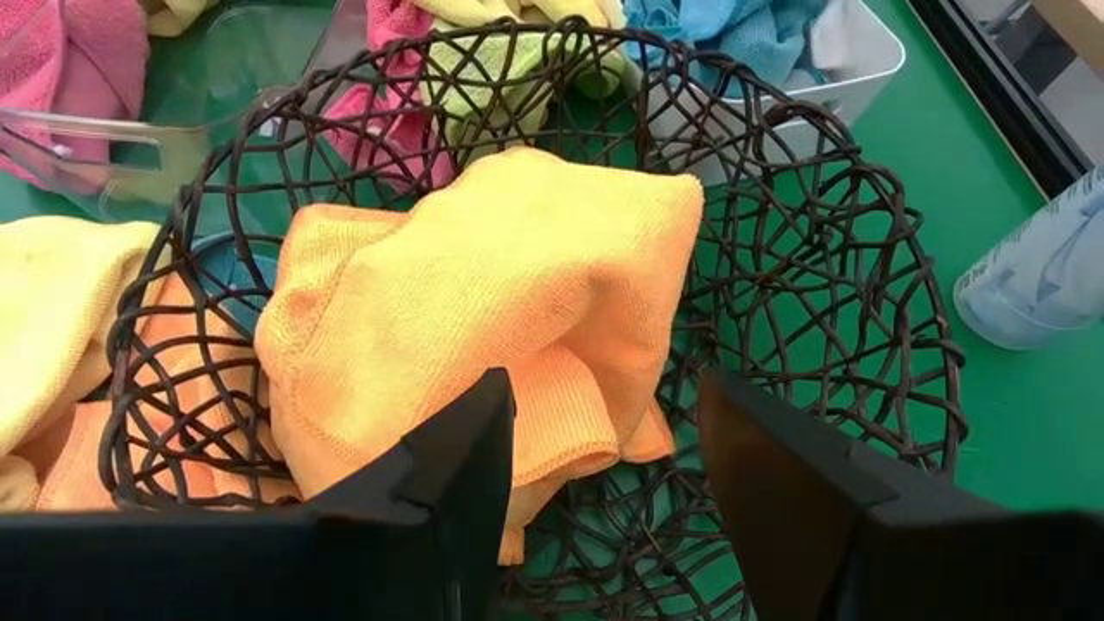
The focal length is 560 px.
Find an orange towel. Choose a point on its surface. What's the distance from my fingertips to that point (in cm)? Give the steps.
Where the fingertips would meet: at (605, 405), depth ≈ 10.9 cm
Orange towel: at (520, 278), depth ≈ 19.2 cm
Ahead = object depth - fingertip depth = 19.2 - 10.9 = 8.3 cm
Right of the fingertips ≈ -2.1 cm
Down from the fingertips ≈ -2.9 cm
Straight-line distance = √(ahead² + right² + down²) = √(8.3² + (-2.1)² + (-2.9)²) = 9.0 cm
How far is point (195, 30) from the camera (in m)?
0.444
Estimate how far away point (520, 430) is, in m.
0.189
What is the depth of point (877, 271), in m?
0.244
